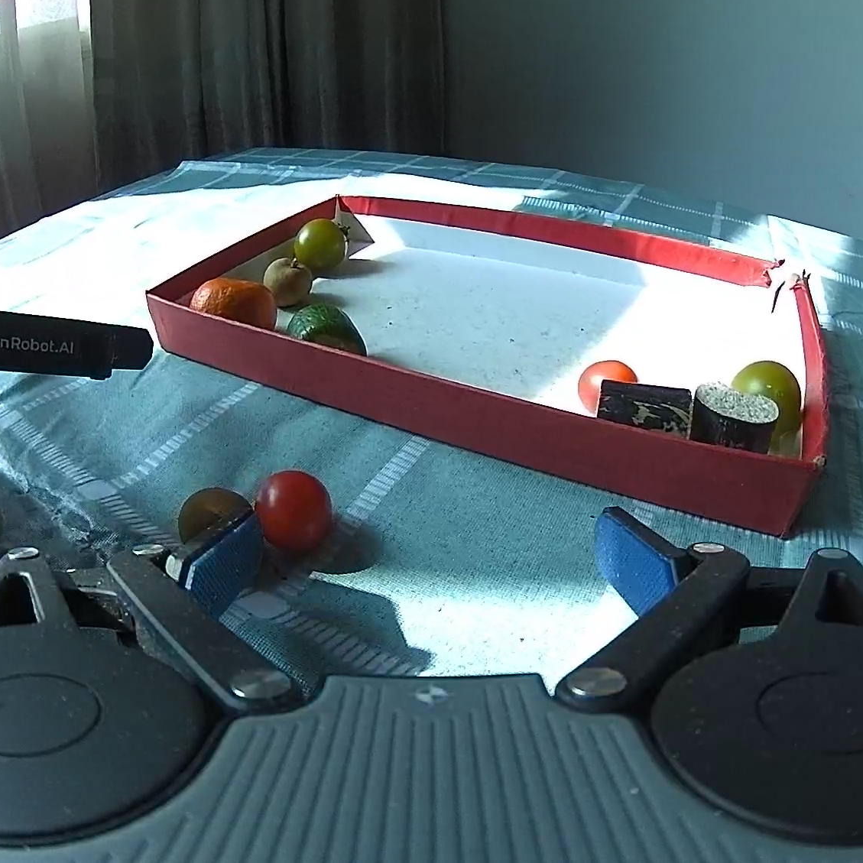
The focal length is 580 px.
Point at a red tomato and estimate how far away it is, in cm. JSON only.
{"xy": [293, 509], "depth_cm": 17.1}
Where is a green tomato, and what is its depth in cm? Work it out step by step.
Location: (319, 247)
Edges: (300, 229), (342, 261)
Apparent size = √((342 - 300)² + (261 - 229)²) = 53 px
Actual size ≈ 3.4 cm
Distance = focal length · actual size / apparent size = 580 · 3.4 / 53 = 37.2 cm
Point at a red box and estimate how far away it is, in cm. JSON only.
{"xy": [756, 491], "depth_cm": 16.7}
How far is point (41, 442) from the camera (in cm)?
21.5
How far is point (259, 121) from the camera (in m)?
0.985
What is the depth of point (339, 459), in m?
0.219
